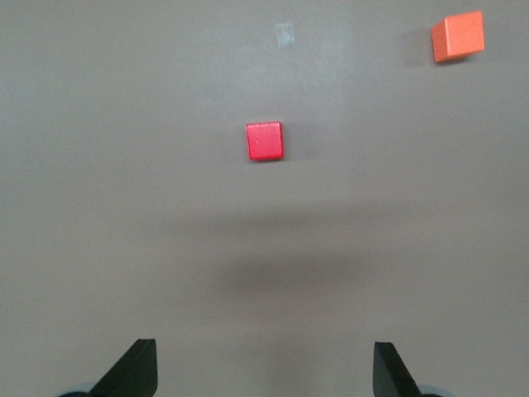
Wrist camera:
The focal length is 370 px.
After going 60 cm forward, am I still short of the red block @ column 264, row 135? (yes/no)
No.

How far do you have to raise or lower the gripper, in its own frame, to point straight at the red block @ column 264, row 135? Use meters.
Up by 0.135 m.

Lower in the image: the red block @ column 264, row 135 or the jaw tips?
The jaw tips.

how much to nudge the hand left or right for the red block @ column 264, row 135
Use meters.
Left by 0.025 m.

